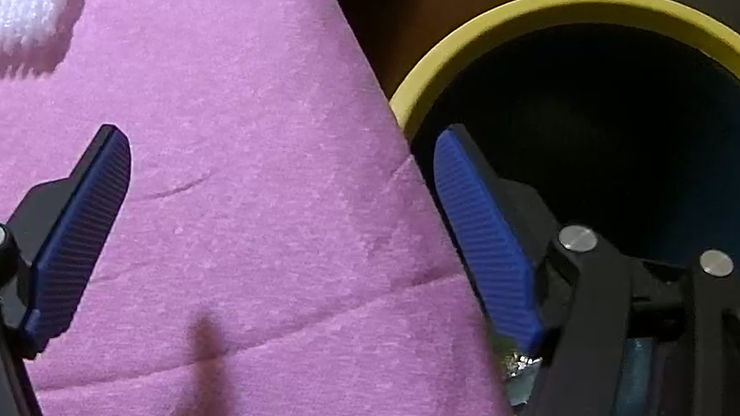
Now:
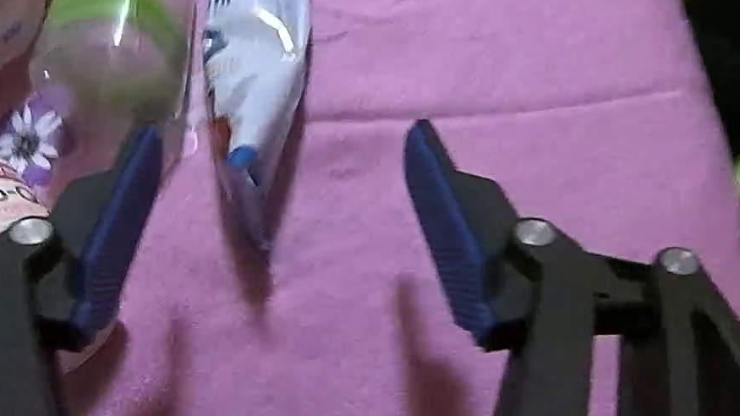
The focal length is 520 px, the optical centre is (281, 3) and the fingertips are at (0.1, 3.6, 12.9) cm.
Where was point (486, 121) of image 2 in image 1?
[102, 393]
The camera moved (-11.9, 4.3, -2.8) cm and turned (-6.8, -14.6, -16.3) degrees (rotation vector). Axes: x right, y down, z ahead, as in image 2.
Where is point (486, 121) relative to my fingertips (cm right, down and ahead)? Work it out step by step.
In image 1: (102, 393)
Lens distortion: too large to triangulate
Estimated depth ~ 16.6 cm
Right of the camera ~ 7.1 cm
Down from the camera ~ 4.1 cm
From the fingertips = (right, down, depth) - fingertips = (7.1, 4.1, 16.6) - (0.1, 3.6, 12.9) = (7.0, 0.5, 3.7) cm
If I closed now, would that point be between the fingertips? no
